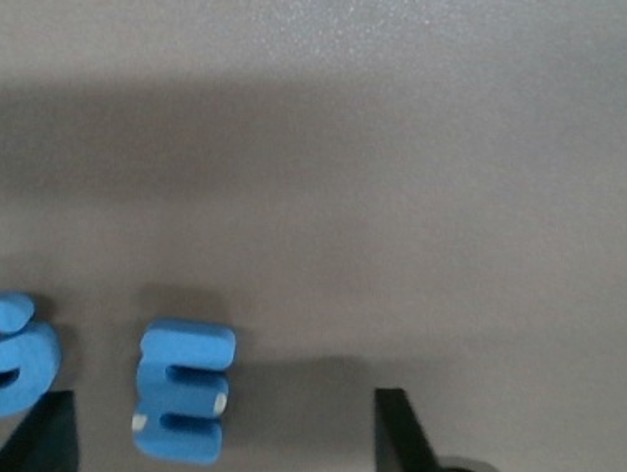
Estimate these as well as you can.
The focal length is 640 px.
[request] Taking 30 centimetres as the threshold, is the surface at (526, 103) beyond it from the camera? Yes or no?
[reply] No
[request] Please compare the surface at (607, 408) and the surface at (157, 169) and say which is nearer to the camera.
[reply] It's the surface at (157, 169).
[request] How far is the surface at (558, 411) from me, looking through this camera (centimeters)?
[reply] Looks like 18.3 centimetres.
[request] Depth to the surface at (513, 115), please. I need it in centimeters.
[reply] Its depth is about 16.0 centimetres.
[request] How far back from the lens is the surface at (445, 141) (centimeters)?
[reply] I'd say 16.1 centimetres.
